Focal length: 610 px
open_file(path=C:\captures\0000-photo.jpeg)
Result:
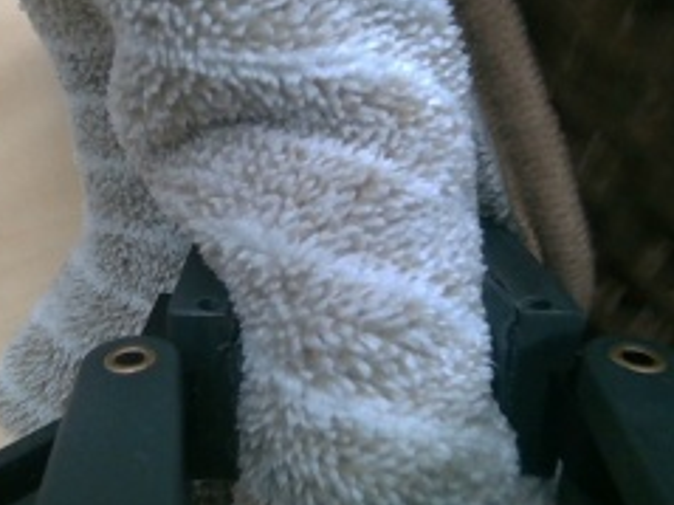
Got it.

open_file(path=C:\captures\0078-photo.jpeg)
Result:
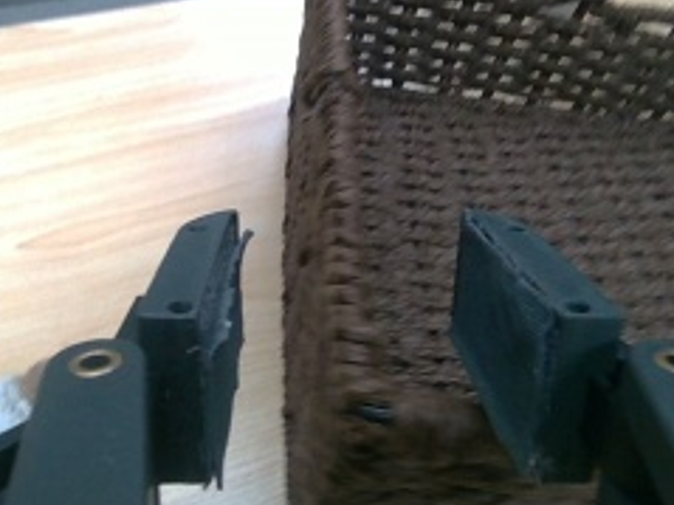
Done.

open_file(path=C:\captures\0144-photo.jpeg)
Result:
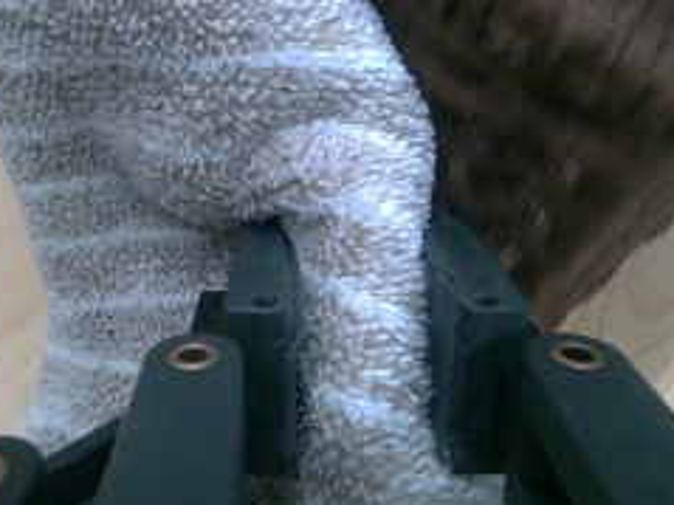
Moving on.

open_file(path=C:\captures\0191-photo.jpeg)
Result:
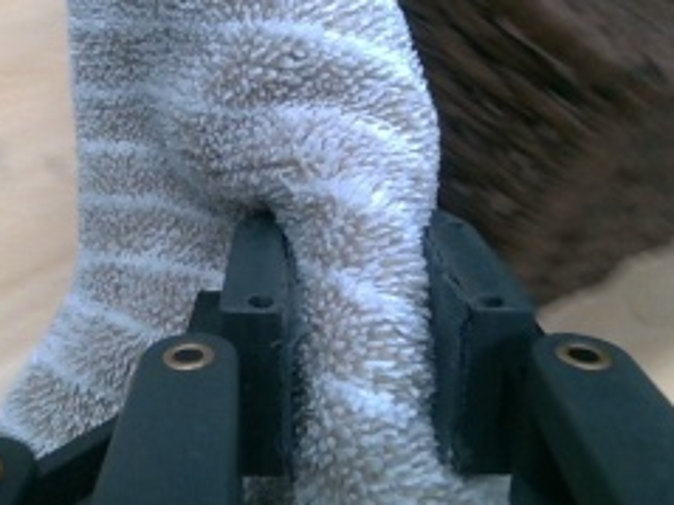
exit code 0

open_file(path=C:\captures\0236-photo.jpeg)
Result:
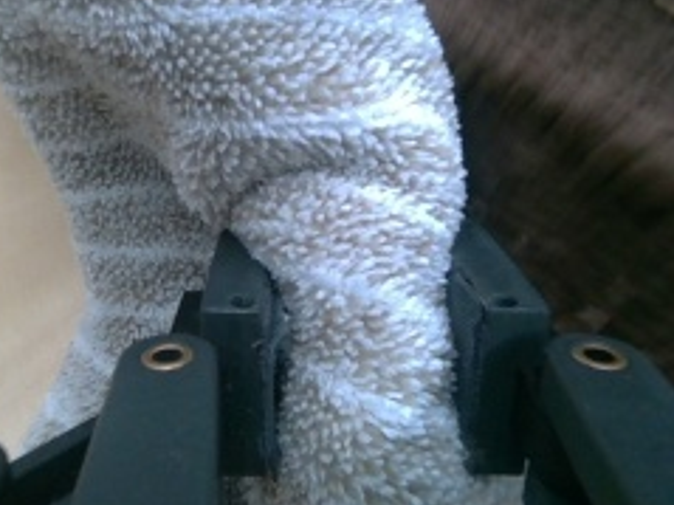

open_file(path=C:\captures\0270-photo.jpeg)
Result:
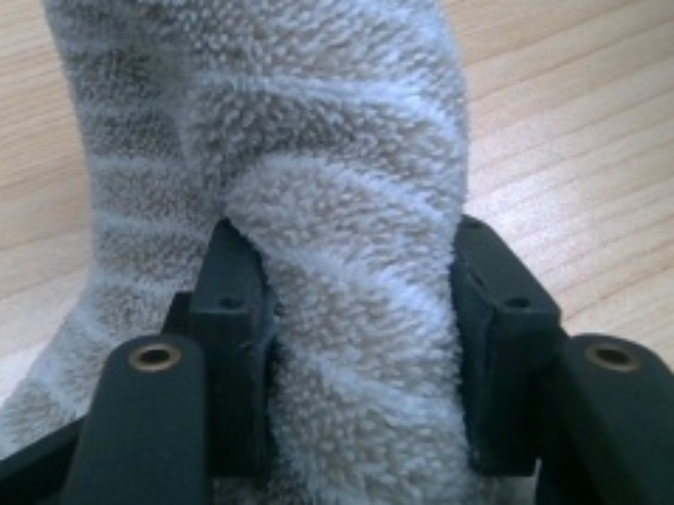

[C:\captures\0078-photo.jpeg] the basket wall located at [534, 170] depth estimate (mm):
317
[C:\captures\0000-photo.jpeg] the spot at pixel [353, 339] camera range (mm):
77
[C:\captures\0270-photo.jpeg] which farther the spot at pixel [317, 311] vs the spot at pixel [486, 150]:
spot at pixel [486, 150]
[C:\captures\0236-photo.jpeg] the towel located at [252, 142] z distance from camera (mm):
89
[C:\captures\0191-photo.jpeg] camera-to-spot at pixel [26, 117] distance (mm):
240
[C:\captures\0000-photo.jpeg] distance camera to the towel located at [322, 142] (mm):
80
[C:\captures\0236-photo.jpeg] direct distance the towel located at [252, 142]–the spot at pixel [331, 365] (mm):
34
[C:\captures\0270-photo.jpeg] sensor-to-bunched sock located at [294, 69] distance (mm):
86
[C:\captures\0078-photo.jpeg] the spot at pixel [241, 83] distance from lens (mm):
347
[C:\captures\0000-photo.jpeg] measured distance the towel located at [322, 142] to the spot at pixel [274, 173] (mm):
8
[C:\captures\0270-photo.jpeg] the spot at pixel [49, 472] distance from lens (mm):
67
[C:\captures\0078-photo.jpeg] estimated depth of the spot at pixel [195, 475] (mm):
75
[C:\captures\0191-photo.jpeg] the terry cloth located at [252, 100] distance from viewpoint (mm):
97
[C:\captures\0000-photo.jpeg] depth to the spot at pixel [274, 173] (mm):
81
